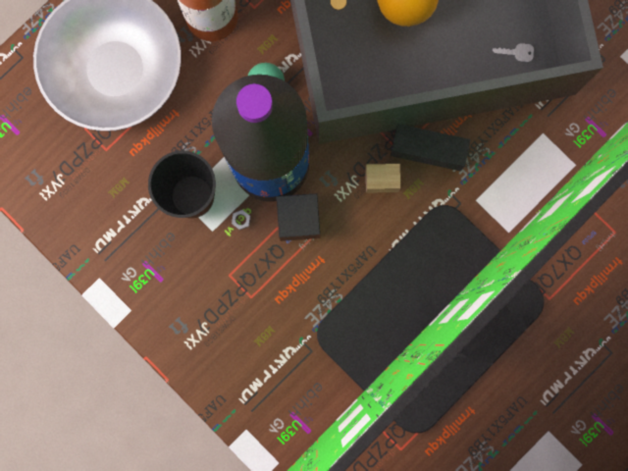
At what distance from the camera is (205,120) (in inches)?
47.79

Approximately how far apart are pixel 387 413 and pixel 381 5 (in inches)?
23.56

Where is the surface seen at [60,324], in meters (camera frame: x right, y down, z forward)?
(-0.490, 0.171, 2.043)

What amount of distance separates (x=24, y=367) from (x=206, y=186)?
990mm

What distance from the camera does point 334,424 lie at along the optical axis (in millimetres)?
1010

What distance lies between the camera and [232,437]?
3.862 feet

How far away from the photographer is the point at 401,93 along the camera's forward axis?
3.979 feet

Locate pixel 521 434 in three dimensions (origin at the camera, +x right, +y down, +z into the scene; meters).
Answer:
(0.231, 0.221, 1.176)

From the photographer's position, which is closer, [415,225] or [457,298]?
[457,298]

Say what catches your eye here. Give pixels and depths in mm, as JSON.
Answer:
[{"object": "cup", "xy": [183, 184], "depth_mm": 1202}, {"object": "block", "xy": [430, 147], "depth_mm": 1175}]

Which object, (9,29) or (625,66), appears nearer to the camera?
(625,66)

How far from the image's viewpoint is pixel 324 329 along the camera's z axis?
3.867 ft

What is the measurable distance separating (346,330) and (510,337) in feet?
0.598

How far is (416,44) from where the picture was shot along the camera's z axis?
3.998ft

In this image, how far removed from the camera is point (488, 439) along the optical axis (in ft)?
3.856

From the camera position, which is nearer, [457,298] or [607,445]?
[457,298]

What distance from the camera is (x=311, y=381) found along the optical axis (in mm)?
1183

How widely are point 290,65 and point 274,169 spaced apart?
26.4 centimetres
